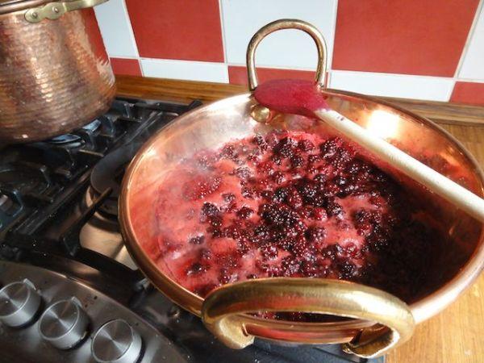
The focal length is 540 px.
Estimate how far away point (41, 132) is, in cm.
57.6
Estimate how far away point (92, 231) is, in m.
0.541
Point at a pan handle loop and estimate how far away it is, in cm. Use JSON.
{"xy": [308, 302], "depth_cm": 34.0}
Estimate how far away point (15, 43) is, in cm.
52.6
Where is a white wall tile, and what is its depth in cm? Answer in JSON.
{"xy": [394, 85], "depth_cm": 69.3}
